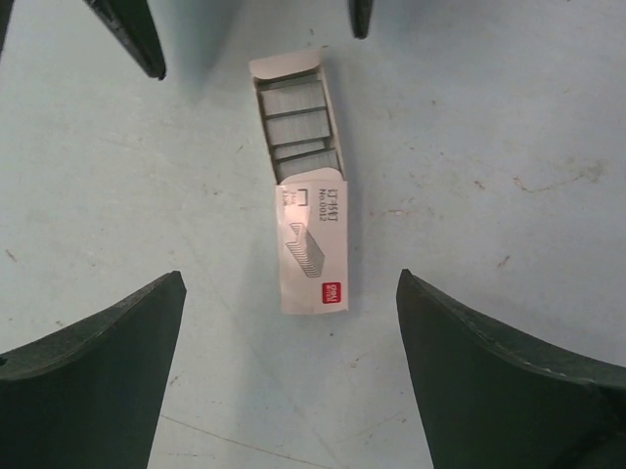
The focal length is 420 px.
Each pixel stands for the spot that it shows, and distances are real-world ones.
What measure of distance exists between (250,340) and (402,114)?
124mm

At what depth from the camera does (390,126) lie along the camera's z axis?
0.188 metres

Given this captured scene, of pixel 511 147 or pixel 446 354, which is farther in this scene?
pixel 511 147

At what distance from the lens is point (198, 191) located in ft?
0.614

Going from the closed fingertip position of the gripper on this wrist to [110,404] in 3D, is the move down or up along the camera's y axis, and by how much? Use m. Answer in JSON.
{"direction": "down", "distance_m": 0.019}

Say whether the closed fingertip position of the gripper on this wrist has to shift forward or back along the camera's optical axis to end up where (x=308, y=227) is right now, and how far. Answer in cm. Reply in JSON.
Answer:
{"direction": "forward", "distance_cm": 2.1}

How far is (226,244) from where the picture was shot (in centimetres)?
19.1

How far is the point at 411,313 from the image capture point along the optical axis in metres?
0.131

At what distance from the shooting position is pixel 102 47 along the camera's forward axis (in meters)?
0.178

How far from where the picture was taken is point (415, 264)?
0.196 metres

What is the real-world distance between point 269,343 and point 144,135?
0.362ft

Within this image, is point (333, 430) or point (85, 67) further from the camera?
point (333, 430)

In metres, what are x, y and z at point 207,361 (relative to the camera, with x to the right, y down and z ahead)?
(-0.050, 0.060, 0.196)

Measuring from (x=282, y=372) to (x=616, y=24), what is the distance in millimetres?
215

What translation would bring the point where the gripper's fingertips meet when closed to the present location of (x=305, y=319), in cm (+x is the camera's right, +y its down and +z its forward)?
(0.5, 2.2, 4.7)

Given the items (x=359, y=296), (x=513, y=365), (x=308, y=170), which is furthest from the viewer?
(x=359, y=296)

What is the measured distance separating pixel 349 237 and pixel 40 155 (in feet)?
0.471

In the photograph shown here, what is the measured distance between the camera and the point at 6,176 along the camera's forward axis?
0.182m

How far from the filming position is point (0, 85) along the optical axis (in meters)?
0.177

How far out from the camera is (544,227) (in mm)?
197

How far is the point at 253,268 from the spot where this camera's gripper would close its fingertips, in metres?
0.047

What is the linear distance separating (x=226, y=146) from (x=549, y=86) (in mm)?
145

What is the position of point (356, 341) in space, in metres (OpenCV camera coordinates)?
(0.020, 0.050, 0.199)

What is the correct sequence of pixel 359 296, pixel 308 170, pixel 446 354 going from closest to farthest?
1. pixel 446 354
2. pixel 308 170
3. pixel 359 296

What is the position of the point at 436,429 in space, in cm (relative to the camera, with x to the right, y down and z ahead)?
(3.2, 5.0, 11.0)

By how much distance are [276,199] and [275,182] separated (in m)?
0.016

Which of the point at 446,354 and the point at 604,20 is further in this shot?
the point at 604,20
